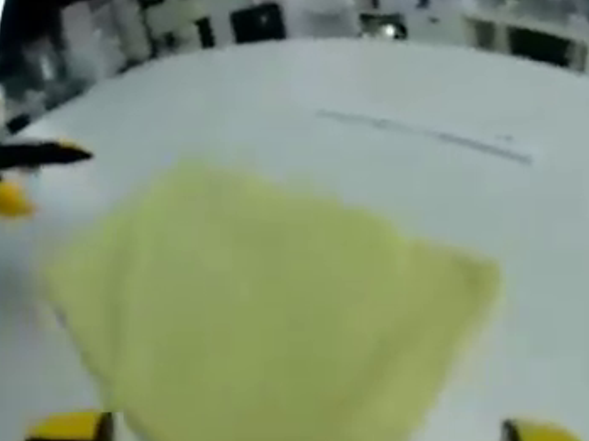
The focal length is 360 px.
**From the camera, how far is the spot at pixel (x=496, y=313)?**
approximately 0.189 m

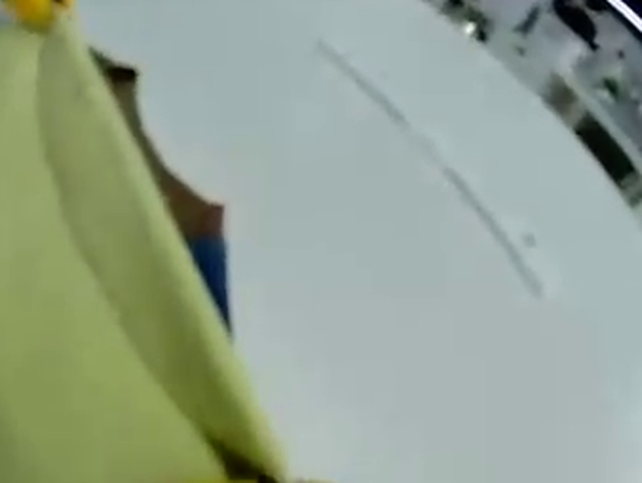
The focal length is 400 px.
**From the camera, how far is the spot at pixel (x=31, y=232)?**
approximately 0.125 m

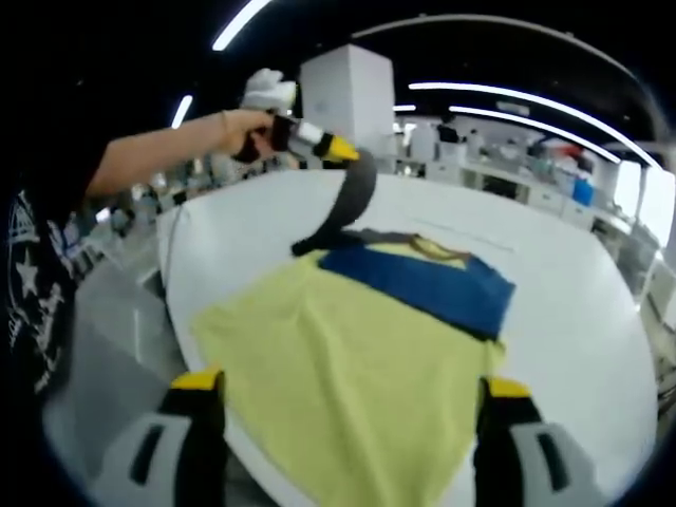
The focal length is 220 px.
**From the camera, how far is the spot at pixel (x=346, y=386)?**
approximately 0.192 m

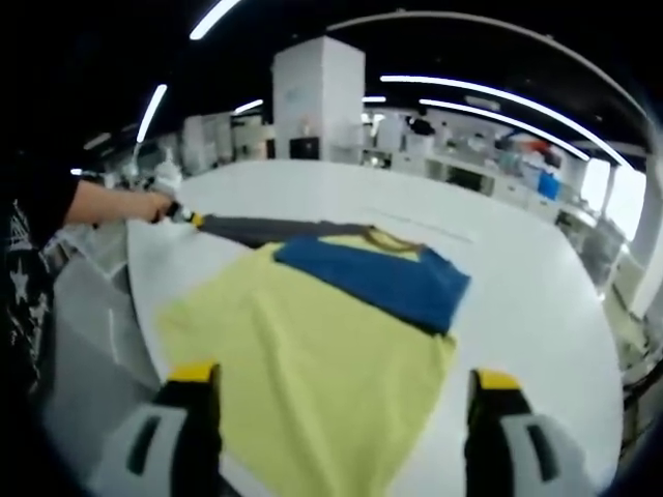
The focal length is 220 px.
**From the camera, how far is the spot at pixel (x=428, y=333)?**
approximately 0.239 m

